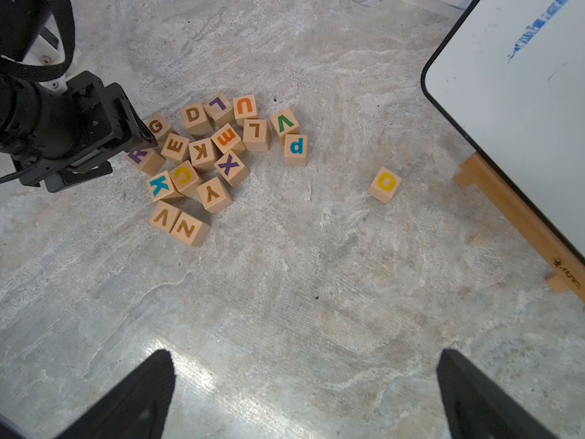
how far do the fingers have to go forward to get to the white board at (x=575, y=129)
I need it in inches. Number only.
7.8
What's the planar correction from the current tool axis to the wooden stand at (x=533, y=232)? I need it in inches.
right 9.4 / down 2.8
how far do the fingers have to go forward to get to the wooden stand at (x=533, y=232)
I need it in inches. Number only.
7.7
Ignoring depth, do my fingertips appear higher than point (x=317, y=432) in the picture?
yes
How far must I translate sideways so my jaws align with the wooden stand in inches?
right 9.4
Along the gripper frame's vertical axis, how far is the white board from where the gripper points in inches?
up 1.3
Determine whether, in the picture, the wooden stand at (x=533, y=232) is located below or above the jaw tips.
above
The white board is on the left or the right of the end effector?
right
